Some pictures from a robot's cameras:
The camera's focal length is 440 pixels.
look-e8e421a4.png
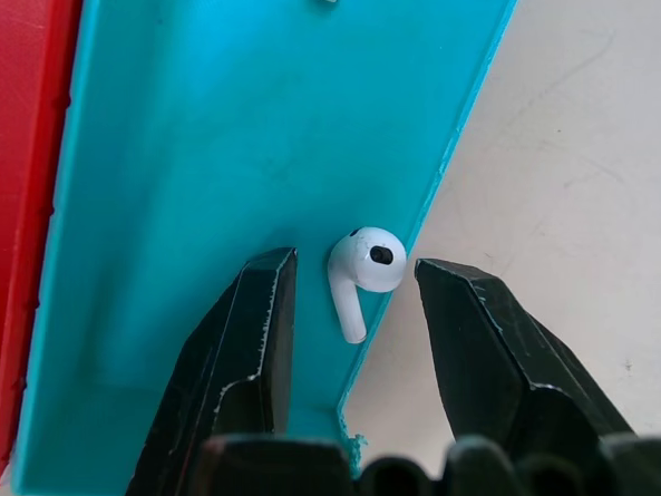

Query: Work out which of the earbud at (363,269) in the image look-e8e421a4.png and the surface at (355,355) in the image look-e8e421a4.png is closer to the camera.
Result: The earbud at (363,269) in the image look-e8e421a4.png is closer.
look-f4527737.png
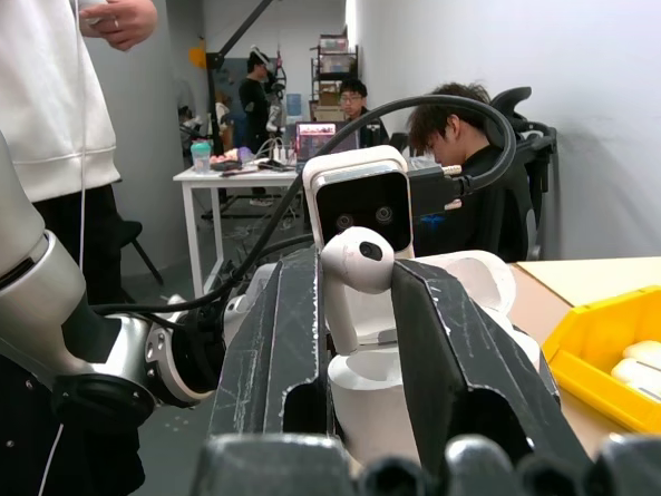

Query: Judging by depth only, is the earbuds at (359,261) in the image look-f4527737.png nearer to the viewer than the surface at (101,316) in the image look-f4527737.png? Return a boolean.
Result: True
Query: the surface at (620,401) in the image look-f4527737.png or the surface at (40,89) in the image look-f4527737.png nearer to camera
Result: That's the surface at (620,401) in the image look-f4527737.png.
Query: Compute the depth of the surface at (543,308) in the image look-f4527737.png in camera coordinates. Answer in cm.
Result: 59.8 cm from the camera.
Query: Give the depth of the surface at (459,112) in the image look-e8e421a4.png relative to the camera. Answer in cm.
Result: Maybe 10.5 cm.
